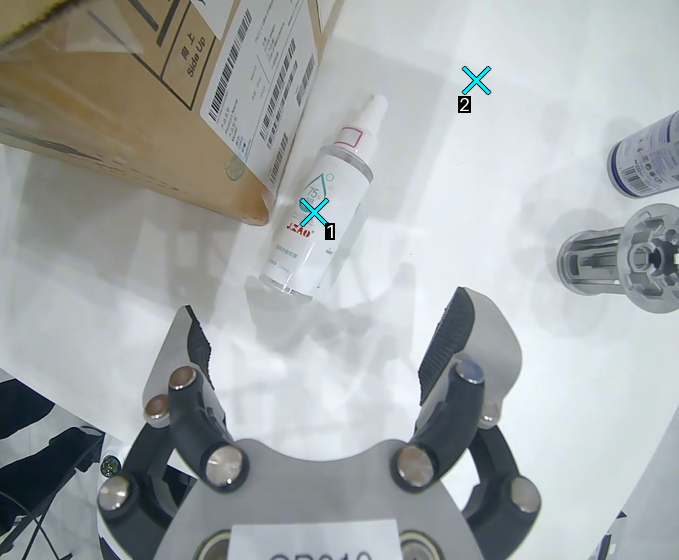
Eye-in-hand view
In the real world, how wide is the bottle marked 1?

Approximately 3.6 cm.

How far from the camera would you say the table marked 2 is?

Approximately 18.3 cm.

